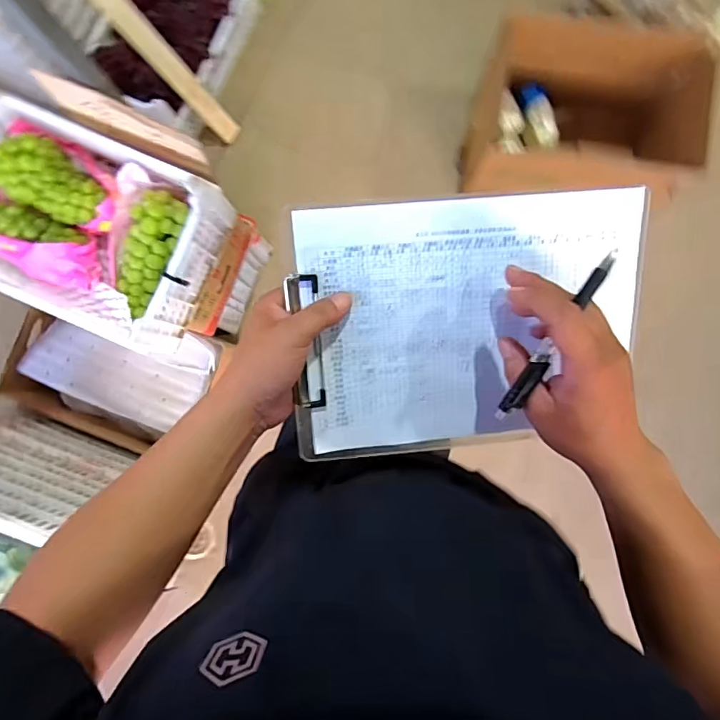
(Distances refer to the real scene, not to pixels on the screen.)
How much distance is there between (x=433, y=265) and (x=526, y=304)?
0.089 metres

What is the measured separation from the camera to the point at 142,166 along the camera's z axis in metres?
0.898

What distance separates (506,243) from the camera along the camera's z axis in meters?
0.408

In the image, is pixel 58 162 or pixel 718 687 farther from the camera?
pixel 58 162

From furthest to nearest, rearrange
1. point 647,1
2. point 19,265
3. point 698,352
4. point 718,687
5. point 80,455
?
point 698,352 > point 647,1 > point 80,455 > point 19,265 > point 718,687

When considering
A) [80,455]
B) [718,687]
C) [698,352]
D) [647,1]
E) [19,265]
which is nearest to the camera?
[718,687]

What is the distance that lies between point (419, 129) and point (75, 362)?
110.0 centimetres

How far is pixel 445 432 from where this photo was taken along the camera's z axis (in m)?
0.452

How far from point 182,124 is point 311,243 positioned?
1143 mm

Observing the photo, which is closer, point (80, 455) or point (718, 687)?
point (718, 687)

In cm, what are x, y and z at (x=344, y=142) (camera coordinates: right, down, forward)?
(-4.4, -62.9, 141.4)

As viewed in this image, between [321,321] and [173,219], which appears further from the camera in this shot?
[173,219]

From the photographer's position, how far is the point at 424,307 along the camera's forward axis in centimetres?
41.6

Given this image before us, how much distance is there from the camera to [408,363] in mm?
428

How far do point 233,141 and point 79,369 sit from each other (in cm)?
75.7

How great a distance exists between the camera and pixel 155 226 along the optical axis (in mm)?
874

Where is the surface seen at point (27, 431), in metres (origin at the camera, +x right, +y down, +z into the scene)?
(-0.744, 0.161, 1.093)

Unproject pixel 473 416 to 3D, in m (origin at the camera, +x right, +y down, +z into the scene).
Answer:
(0.104, 0.051, 0.447)

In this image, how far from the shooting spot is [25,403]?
119.2 cm

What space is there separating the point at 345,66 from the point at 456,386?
132.4cm

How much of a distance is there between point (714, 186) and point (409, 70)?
94.1 cm

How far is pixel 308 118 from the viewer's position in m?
1.427

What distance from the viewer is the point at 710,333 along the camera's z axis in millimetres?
1451
